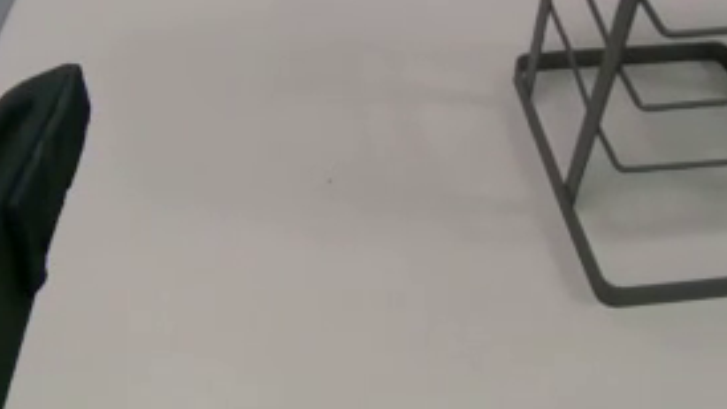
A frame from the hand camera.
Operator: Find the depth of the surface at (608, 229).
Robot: 36.3cm
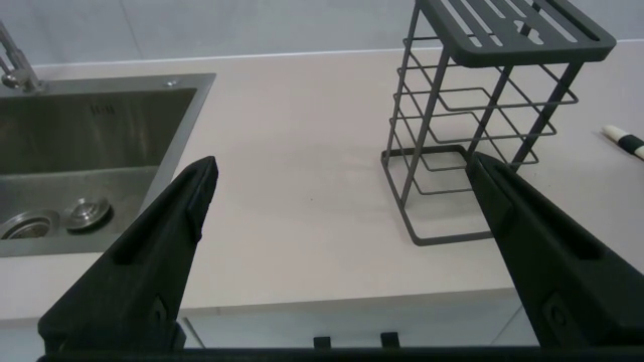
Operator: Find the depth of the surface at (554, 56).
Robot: 20.9cm
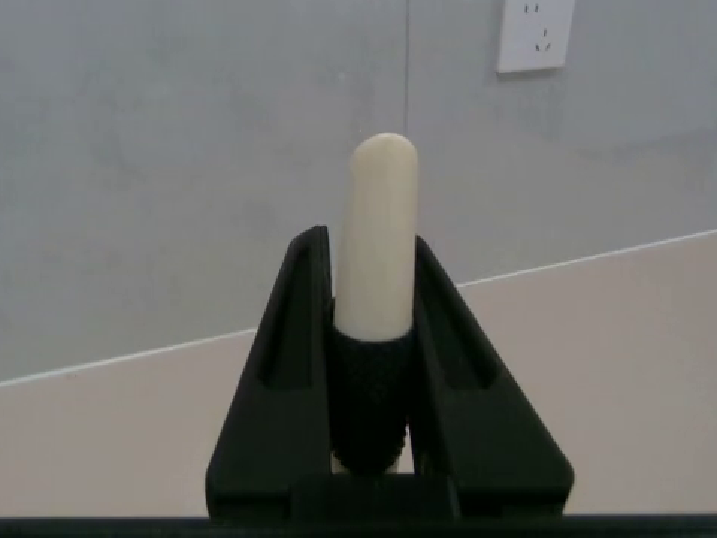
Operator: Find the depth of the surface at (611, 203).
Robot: 70.9cm
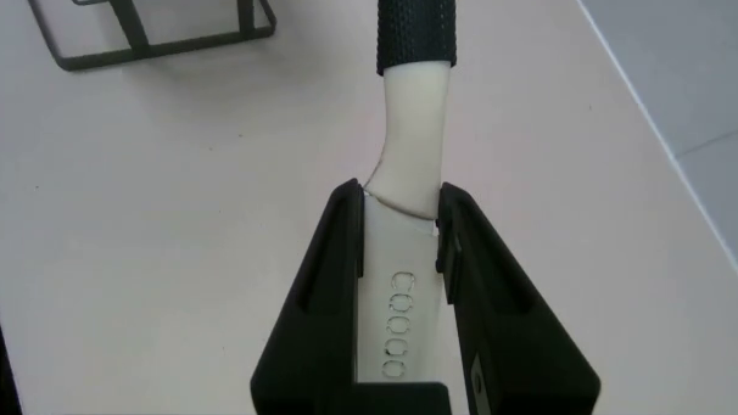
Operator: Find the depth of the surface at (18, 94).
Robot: 23.4cm
